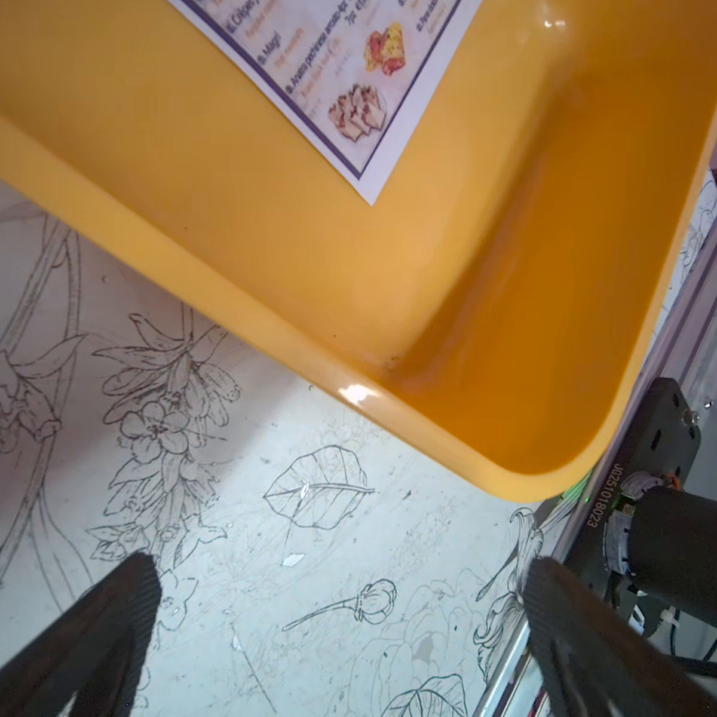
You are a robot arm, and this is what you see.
Operator: The yellow tray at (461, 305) is how far from the camera?
Robot: 0.192 m
Operator: Give the horizontal offset in the image from the fingertips to the yellow tray.
Robot: Right 0.055 m
Operator: 0.3 m forward along the gripper axis — would that still leave it short of the menu? (Y/N)
Robot: N
Operator: Is the pointing axis of your fingers within 0.05 m of the menu? (Y/N)
Robot: N
